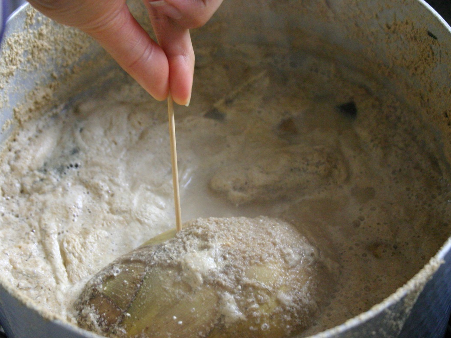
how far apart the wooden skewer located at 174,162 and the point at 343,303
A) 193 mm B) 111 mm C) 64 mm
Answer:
B
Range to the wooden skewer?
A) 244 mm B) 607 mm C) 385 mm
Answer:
C
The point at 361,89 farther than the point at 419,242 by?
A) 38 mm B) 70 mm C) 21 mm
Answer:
B
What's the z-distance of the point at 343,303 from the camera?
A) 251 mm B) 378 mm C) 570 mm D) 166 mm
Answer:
B
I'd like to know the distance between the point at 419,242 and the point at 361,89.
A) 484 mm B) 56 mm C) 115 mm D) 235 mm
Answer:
C
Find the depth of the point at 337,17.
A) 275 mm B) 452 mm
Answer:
B
